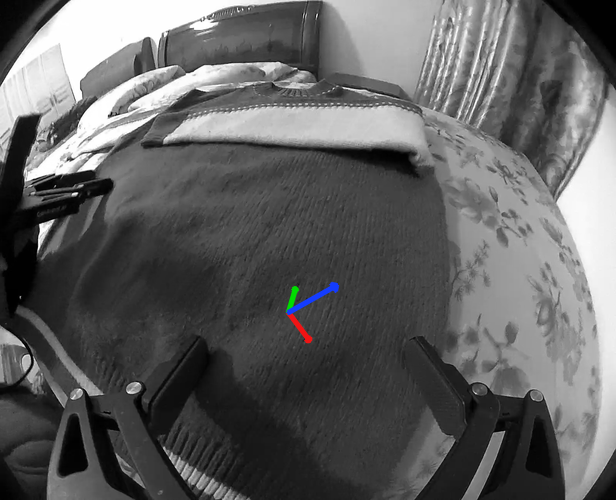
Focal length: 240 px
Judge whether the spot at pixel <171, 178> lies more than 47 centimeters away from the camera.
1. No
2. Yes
1
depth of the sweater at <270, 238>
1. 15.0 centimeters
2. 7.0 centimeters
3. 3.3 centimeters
1
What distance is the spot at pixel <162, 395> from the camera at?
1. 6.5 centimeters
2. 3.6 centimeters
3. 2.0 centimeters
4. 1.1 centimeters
1
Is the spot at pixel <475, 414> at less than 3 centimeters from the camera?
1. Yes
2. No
2
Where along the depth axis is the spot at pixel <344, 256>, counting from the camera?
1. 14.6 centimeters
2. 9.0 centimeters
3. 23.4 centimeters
1
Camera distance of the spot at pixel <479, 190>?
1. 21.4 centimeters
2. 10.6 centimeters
1
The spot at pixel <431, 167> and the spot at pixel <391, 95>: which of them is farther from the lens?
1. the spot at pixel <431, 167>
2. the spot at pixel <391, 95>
2
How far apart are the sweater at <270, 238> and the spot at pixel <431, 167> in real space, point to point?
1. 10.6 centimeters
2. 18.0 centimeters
2
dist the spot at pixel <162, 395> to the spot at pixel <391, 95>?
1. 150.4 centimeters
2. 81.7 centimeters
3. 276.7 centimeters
1
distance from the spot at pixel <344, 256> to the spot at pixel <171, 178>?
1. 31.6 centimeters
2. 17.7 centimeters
2
